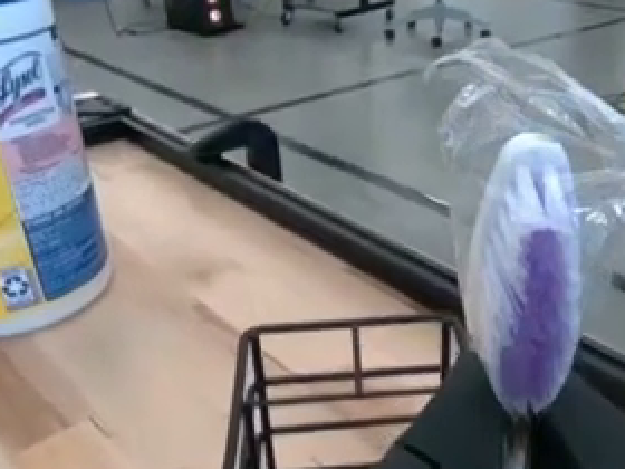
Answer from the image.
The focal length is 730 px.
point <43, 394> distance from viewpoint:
0.40 m.
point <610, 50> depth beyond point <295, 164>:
1.15 m.
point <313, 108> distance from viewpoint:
3.60 m.
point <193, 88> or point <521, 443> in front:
Point <521, 443>.
